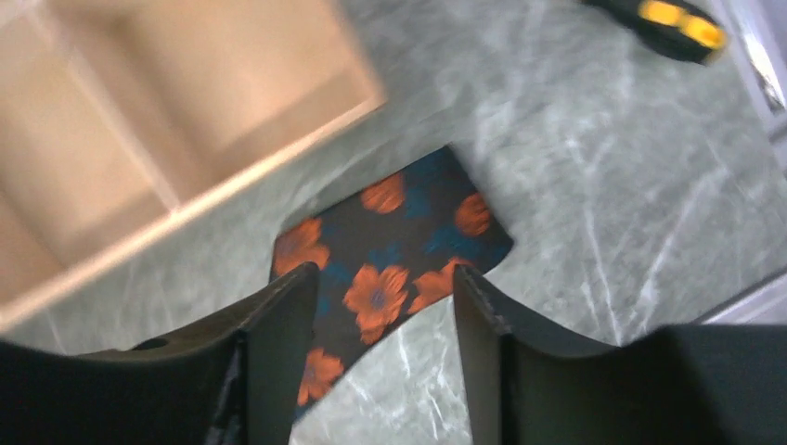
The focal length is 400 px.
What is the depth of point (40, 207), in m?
0.237
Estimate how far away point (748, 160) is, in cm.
25.1
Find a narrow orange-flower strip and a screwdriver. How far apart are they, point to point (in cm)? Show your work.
Narrow orange-flower strip: at (375, 296), depth ≈ 23.0 cm
Screwdriver: at (673, 27), depth ≈ 21.0 cm
Gap in the image plane ≈ 21.5 cm
Depth gap = 23.0 - 21.0 = 2.0 cm
Straight-line distance = √(gap in the image plane² + depth gap²) = √(21.5² + 2.0²) = 21.6 cm
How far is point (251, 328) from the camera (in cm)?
8.4
